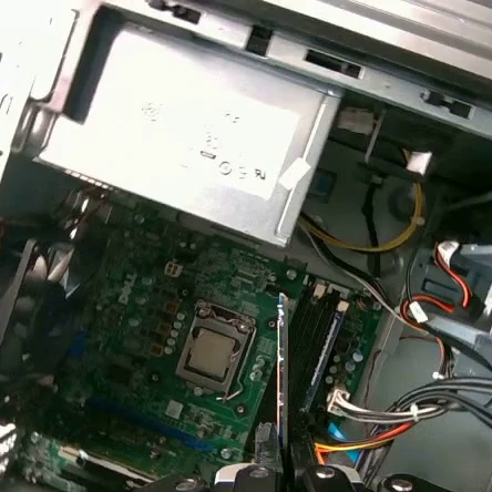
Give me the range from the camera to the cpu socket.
13.9 in
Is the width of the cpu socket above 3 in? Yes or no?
no
